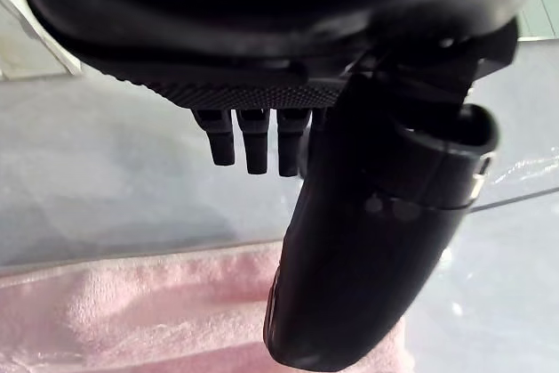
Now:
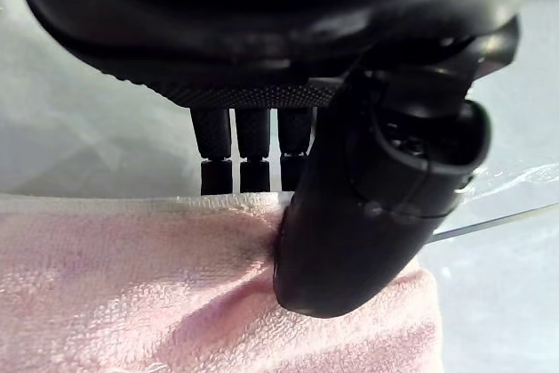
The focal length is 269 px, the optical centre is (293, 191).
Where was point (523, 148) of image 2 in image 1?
hidden
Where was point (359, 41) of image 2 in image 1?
on the gripper
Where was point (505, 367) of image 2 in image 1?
[461, 327]
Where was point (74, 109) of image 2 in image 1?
[123, 129]
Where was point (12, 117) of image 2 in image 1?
[80, 136]
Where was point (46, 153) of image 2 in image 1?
[102, 159]
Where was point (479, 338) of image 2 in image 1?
[434, 301]
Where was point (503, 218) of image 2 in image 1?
hidden
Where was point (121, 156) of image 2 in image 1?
[153, 160]
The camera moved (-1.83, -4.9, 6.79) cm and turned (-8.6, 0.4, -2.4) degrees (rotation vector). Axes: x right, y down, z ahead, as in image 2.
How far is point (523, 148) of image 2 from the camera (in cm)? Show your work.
Same point in image 1: hidden, so can't triangulate
Depth by eye ≈ 24.8 cm
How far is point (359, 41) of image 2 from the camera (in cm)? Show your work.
Same point in image 1: it moves with the camera, so can't triangulate
Depth by eye ≈ 4.4 cm
